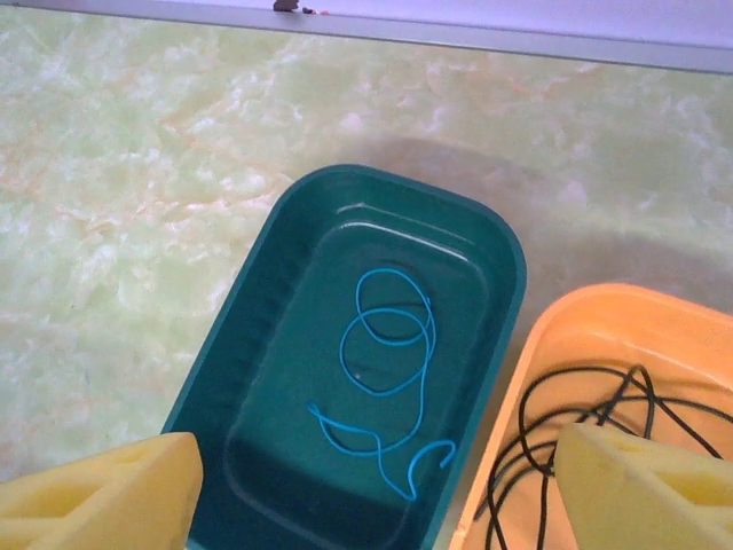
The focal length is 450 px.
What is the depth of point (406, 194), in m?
0.284
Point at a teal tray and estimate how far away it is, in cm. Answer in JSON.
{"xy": [266, 332], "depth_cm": 31.9}
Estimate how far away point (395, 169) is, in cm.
35.6
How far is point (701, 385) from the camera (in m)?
0.273
